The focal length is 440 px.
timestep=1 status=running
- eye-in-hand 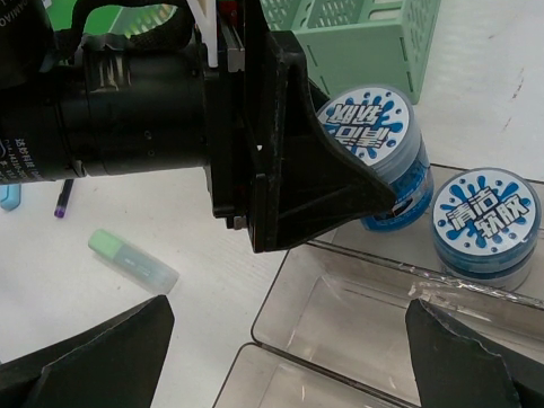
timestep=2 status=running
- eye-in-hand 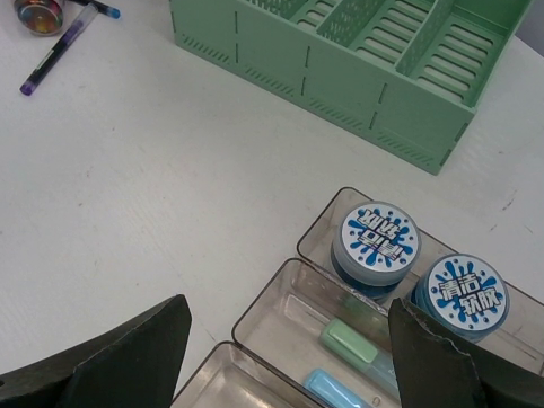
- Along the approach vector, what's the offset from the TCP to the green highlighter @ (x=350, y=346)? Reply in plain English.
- The green highlighter @ (x=350, y=346): 0.083 m.
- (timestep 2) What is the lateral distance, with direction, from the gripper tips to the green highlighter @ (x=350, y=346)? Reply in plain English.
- Approximately 0.039 m to the right.
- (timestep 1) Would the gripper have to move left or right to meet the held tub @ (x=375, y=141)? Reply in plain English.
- right
